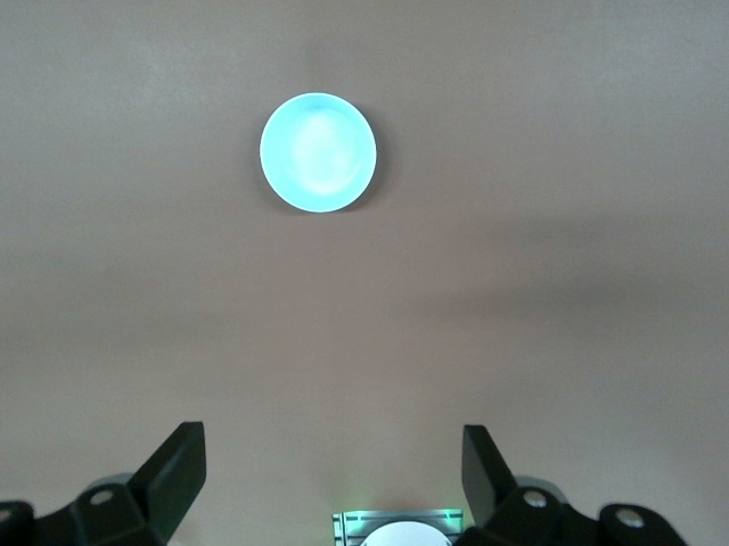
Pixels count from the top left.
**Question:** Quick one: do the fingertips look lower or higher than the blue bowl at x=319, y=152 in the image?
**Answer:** lower

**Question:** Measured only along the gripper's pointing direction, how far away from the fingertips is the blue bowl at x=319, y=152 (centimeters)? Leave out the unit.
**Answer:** 35.6

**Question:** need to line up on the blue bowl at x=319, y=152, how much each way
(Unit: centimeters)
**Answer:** left 4.0 / up 15.8

